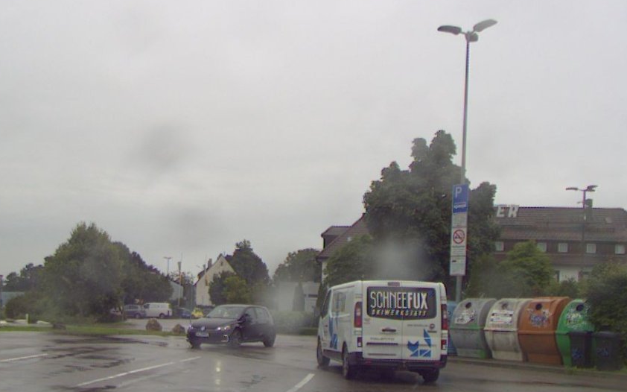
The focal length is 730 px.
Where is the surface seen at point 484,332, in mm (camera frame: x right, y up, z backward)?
(4734, -3730, -21752)

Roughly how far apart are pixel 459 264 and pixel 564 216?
55685 millimetres

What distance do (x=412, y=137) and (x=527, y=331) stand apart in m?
10.6

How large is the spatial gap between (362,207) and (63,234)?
1782cm

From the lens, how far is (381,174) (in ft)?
95.3

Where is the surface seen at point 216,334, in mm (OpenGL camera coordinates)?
(-3209, -4429, -24057)

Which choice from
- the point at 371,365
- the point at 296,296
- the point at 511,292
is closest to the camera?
the point at 371,365

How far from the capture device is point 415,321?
14477 millimetres

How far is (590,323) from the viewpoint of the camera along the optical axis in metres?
19.5

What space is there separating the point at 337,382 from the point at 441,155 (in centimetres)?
1668

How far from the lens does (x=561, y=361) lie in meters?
18.9

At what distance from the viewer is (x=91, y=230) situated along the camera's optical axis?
3753 centimetres

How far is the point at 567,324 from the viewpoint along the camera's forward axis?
19279mm

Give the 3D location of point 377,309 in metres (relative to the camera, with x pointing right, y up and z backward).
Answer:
(1.18, -2.09, -14.32)

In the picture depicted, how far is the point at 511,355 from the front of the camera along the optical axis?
20.7m

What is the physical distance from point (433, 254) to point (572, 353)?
9.06m

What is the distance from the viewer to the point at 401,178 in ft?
93.8

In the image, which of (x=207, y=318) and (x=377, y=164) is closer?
(x=207, y=318)

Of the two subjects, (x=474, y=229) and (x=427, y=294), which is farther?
(x=474, y=229)

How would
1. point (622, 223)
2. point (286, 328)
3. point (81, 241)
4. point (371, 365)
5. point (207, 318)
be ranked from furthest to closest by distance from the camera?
point (622, 223)
point (286, 328)
point (81, 241)
point (207, 318)
point (371, 365)

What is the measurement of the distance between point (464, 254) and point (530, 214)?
52631 mm

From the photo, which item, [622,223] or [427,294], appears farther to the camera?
[622,223]

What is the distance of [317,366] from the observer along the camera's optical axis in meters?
16.3
